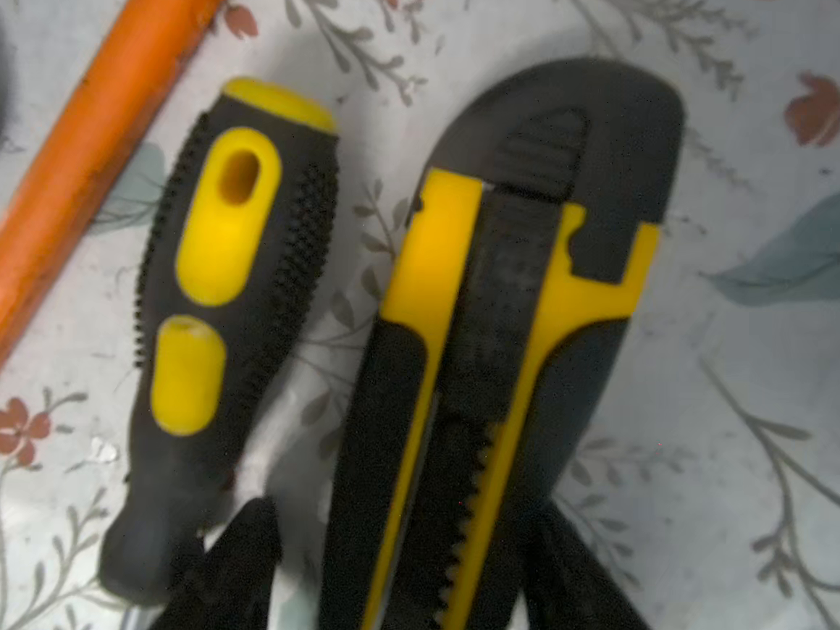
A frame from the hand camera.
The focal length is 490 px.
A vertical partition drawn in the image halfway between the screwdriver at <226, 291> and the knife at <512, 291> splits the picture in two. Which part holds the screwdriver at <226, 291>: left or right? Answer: left
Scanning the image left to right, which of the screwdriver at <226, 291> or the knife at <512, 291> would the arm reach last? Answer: the knife
